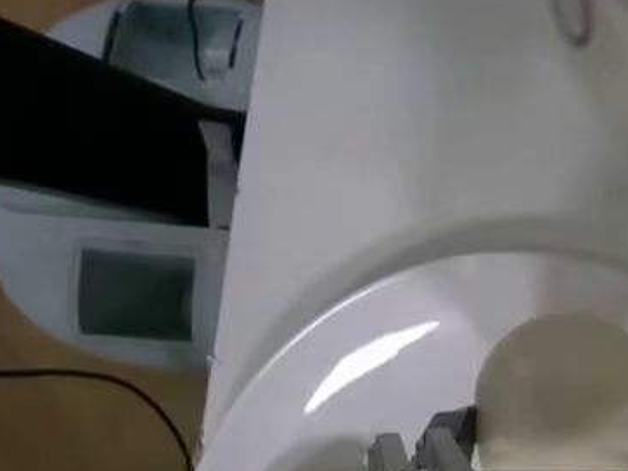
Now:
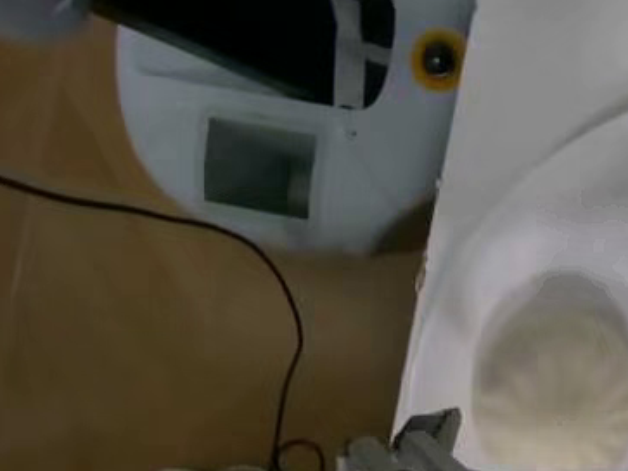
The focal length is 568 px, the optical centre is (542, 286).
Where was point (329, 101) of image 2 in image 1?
[205, 223]
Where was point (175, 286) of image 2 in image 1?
[64, 417]
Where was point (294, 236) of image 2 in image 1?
[177, 357]
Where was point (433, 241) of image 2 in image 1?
[206, 414]
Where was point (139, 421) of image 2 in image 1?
out of view
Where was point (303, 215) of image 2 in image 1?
[186, 337]
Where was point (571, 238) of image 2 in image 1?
[331, 402]
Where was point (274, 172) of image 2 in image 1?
[153, 296]
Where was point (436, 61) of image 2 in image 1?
hidden
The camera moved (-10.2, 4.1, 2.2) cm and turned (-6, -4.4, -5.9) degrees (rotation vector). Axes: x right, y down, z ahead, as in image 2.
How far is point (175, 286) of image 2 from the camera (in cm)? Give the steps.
Same point in image 1: (64, 417)
Lens distortion: too large to triangulate
Estimated depth ≈ 111.7 cm
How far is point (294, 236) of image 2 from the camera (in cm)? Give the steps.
Same point in image 1: (177, 357)
Lens distortion: small
Corrected for the turn = (177, 357) rotated by (6, 4.4, 5.9) degrees = (235, 262)
Disparity in x = 235 − 294 = -59 px
Pixels from centre = 235 − 542 = -307 px
Depth = (focal length × move right − pixels from centre × move ahead) ÷ disparity = (568 × (-10.2) − (-307) × 2.2) ÷ (-59) = (-5793.6 − (-675.4)) ÷ (-59) = -5118.2 ÷ (-59) = 86.7 cm
